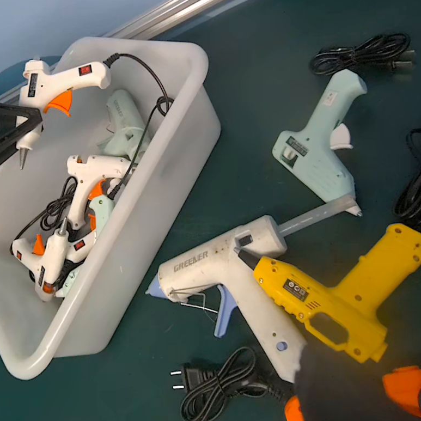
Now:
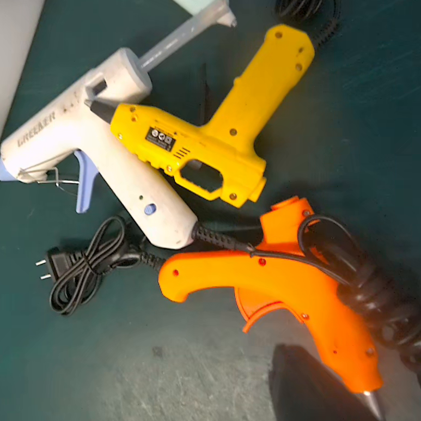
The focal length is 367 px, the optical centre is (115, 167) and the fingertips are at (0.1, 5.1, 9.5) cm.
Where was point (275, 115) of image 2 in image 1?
[396, 292]
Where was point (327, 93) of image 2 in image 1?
out of view
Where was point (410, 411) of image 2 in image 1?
out of view
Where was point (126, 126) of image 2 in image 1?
[266, 274]
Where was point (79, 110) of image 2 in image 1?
[228, 254]
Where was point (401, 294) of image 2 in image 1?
out of view
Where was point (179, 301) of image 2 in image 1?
out of view
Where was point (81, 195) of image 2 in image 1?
[219, 322]
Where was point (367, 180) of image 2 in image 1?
out of view
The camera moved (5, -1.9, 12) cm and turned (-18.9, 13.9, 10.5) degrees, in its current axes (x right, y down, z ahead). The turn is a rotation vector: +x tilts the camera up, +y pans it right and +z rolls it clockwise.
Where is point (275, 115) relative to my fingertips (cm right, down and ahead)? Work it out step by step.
In image 1: (396, 292)
Lens distortion: small
Corrected for the turn = (396, 292) rotated by (18.9, -13.9, -10.5) degrees = (273, 122)
Parallax in y = 122 - 115 = 7 px, too small to triangulate
Estimated depth ≈ 25.5 cm
Right of the camera ≈ 11.1 cm
Down from the camera ≈ -3.4 cm
Offset = (right, down, depth) - fingertips = (11.1, -3.4, 25.5) - (0.1, 5.1, 9.5) = (11.0, -8.5, 16.0) cm
Would closing now pinch that exact spot? no
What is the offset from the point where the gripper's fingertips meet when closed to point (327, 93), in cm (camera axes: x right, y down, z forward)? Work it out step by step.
In image 1: out of view, so can't triangulate
Estimated depth ≈ 24.1 cm
Right of the camera ≈ 13.9 cm
Down from the camera ≈ -4.5 cm
Offset = (right, down, depth) - fingertips = (13.9, -4.5, 24.1) - (0.1, 5.1, 9.5) = (13.8, -9.6, 14.6) cm
Would closing now pinch that exact spot? no
